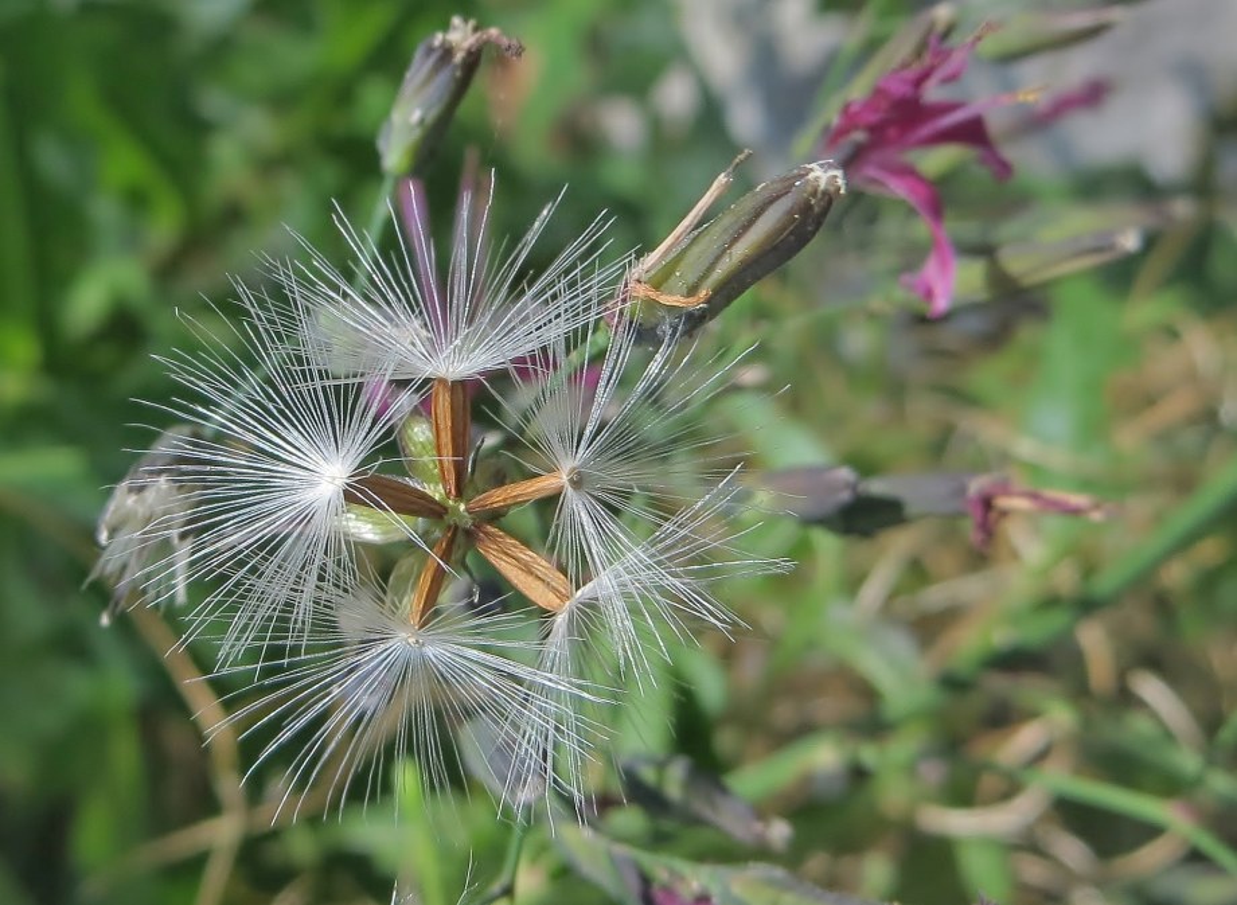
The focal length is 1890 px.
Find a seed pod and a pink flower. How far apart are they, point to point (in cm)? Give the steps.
Seed pod: pixel (733, 250), depth ≈ 6.8 cm
Pink flower: pixel (906, 132), depth ≈ 8.0 cm
Difference across the image ≈ 1.0 cm
Depth difference = 8.0 - 6.8 = 1.2 cm
Straight-line distance = √(difference across the image² + depth difference²) = √(1.0² + 1.2²) = 1.6 cm
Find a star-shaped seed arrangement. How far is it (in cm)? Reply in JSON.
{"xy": [465, 513], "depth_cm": 7.0}
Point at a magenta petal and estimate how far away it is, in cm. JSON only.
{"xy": [935, 219], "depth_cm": 7.8}
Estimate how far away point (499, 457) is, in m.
0.073
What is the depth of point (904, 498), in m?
0.080
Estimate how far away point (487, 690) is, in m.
0.071
